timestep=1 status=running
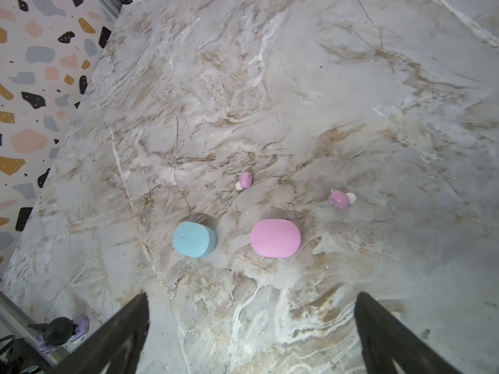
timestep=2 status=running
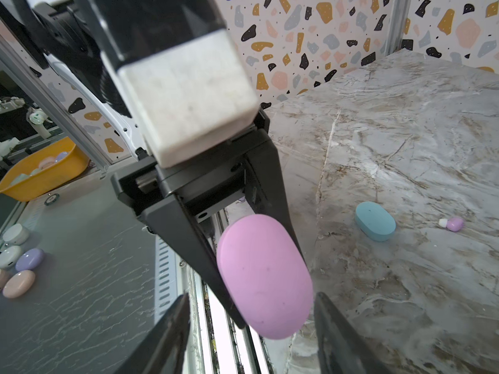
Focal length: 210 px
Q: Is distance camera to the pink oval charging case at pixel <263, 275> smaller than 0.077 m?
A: No
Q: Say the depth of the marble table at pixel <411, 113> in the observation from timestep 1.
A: I'd say 0.244 m.
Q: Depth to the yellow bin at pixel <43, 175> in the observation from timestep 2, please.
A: It's 0.606 m away.
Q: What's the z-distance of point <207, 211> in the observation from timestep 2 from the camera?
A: Its depth is about 0.146 m.
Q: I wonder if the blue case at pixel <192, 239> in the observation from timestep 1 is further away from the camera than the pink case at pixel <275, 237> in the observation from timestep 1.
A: Yes
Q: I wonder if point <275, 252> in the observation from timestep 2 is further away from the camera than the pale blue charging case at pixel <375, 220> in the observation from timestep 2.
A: No
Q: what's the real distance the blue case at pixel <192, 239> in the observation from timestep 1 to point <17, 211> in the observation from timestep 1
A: Roughly 0.536 m.
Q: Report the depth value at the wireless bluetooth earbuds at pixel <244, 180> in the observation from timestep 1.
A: About 0.287 m.
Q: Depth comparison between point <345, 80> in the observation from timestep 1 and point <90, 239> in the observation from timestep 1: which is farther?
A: I'd go with point <90, 239> in the observation from timestep 1.
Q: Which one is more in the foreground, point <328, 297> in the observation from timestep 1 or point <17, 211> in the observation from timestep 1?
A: That's point <328, 297> in the observation from timestep 1.
